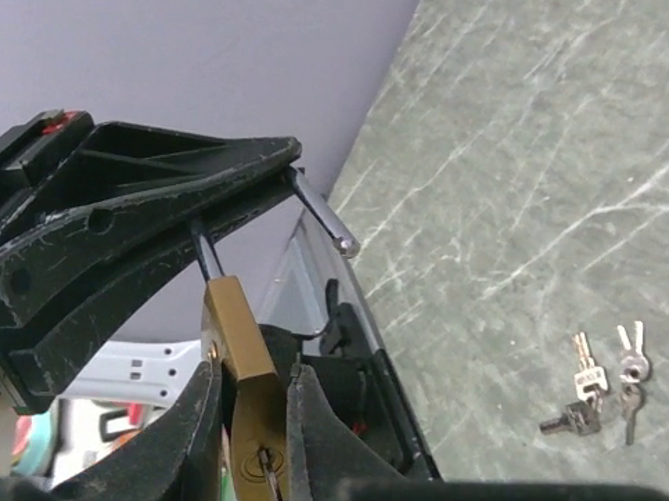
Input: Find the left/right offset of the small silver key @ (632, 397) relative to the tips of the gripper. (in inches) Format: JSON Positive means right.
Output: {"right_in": 7.5}
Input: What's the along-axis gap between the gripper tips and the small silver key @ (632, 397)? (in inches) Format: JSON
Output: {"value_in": 3.3}
